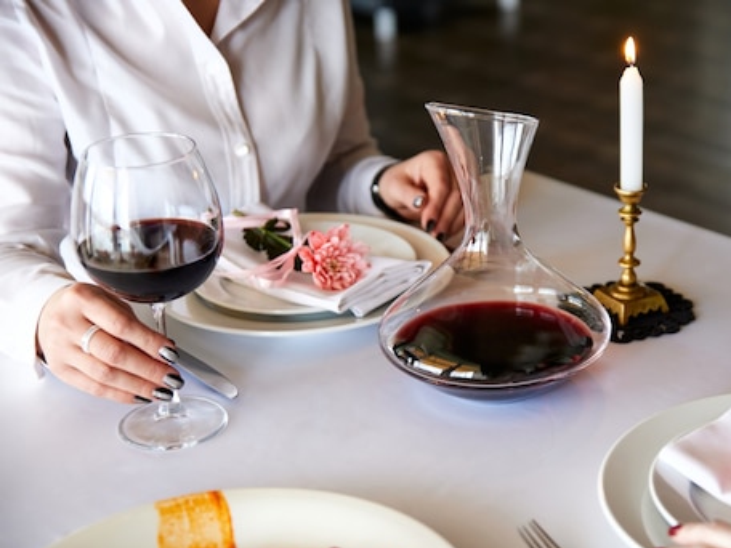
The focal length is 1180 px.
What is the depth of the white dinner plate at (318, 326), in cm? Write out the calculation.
Edges: (199, 328), (421, 230)
True size ≈ 27.1 cm
Apparent size = √((421 − 199)² + (328 − 230)²) = 243 px
Distance from the camera = focal length × true size / apparent size = 1180 × 27.1 / 243 = 131.6 cm
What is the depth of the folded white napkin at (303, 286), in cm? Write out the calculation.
Edges: (223, 219), (429, 268)
True size ≈ 24.1 cm
Apparent size = √((429 − 223)² + (268 − 219)²) = 212 px
Distance from the camera = focal length × true size / apparent size = 1180 × 24.1 / 212 = 134.1 cm
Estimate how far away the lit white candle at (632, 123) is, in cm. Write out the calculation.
Edges: (631, 37), (631, 192)
True size ≈ 16.2 cm
Apparent size = 192 − 37 = 155 px
Distance from the camera = focal length × true size / apparent size = 1180 × 16.2 / 155 = 123.3 cm
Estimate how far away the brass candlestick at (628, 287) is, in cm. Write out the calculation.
Edges: (616, 186), (644, 314)
True size ≈ 14.8 cm
Apparent size = √((644 − 616)² + (314 − 186)²) = 131 px
Distance from the camera = focal length × true size / apparent size = 1180 × 14.8 / 131 = 133.3 cm
